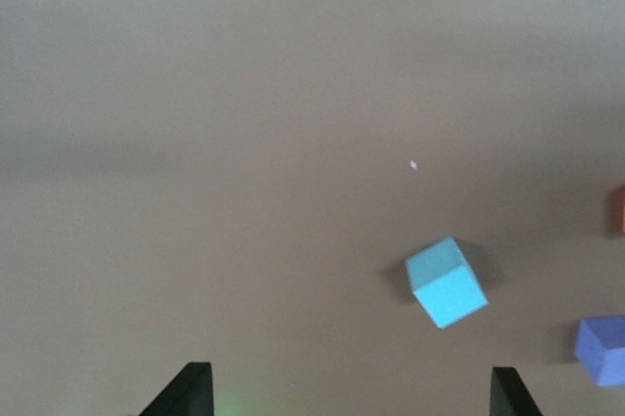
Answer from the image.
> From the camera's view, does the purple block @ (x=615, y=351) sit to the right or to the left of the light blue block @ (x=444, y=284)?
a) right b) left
a)
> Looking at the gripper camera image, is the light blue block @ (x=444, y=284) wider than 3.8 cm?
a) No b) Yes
b)
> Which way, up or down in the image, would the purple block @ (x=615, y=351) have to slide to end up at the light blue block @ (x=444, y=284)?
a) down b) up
b)
